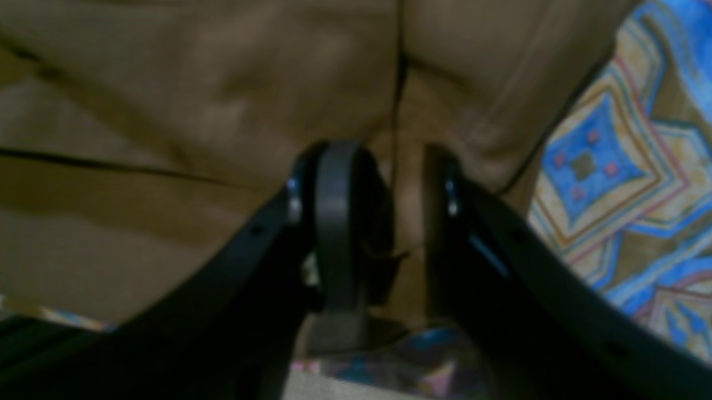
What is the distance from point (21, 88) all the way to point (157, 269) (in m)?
0.07

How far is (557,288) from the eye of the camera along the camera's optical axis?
64 mm

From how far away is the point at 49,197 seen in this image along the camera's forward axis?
129 mm

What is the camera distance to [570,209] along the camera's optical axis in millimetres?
131

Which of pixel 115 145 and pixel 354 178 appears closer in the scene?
pixel 354 178

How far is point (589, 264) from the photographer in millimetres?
131

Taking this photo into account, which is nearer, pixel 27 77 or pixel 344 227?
pixel 344 227

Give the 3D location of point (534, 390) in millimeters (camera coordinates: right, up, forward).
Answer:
(30, -32, 66)

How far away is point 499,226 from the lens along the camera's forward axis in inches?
3.14

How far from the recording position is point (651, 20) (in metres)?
0.12

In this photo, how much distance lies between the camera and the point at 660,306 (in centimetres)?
12.9

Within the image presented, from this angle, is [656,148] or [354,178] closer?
[354,178]

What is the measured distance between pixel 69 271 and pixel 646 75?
0.19m

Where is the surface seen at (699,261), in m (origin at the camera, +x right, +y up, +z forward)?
(0.116, -0.021, 0.128)

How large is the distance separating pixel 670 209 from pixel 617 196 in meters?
0.02

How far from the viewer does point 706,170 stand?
0.13m

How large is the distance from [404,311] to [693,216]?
10.4cm

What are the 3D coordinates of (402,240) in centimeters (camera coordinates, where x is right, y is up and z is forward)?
(1.3, -1.1, 10.8)

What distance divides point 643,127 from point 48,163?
0.19 meters

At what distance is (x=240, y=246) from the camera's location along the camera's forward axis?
0.08 meters

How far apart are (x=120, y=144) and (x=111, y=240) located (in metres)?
0.03
